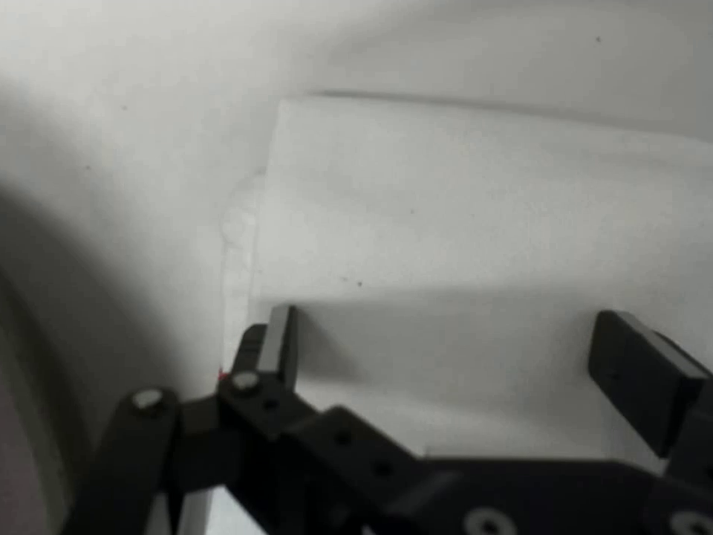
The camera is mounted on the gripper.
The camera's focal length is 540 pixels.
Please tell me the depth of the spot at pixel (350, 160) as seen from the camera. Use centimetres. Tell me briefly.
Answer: The estimated depth of the spot at pixel (350, 160) from the camera is 16.7cm.
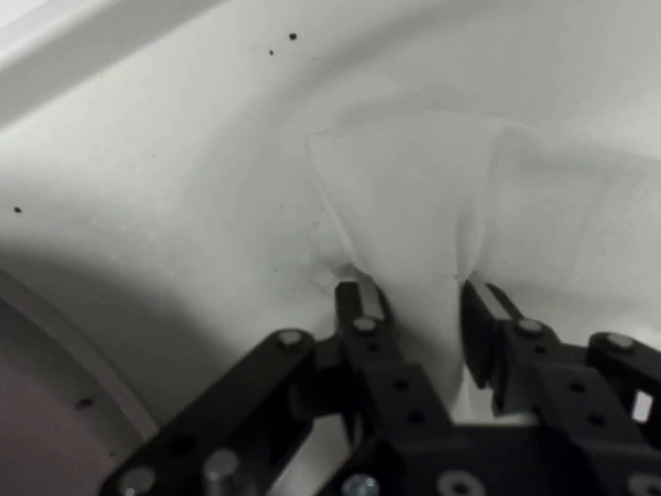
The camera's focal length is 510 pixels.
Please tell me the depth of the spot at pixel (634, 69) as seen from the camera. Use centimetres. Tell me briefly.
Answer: The estimated depth of the spot at pixel (634, 69) from the camera is 19.8cm.
